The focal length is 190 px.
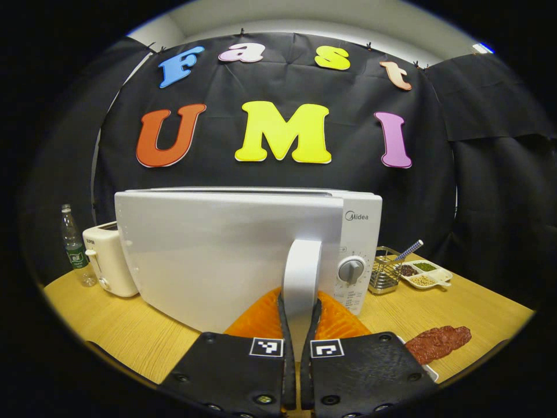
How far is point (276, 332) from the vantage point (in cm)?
7.9

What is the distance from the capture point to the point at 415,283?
310 mm

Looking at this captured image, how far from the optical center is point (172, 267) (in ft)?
0.53

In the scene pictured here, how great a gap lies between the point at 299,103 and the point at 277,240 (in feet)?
2.23

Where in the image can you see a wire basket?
(382, 273)

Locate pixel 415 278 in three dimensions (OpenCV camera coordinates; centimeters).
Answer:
(32.8, 19.4, 33.0)

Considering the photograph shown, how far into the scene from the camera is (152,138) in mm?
559

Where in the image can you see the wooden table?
(108,325)

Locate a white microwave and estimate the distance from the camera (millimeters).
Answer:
(362, 233), 212 millimeters

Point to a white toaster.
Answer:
(108, 262)

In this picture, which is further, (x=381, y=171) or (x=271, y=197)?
(x=381, y=171)

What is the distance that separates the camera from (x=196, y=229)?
148mm

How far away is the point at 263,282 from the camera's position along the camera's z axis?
0.14 m

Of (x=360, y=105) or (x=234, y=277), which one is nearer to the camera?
(x=234, y=277)

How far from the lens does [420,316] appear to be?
20.7 centimetres

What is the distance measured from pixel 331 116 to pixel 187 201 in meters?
0.66

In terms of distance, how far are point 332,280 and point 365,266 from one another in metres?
0.12

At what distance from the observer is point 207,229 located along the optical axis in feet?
0.48

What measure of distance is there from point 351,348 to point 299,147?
0.64 meters

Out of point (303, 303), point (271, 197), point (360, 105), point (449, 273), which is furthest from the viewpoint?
point (360, 105)

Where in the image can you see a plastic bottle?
(72, 244)

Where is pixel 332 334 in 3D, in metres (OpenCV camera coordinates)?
(0.026, 0.075, 0.073)
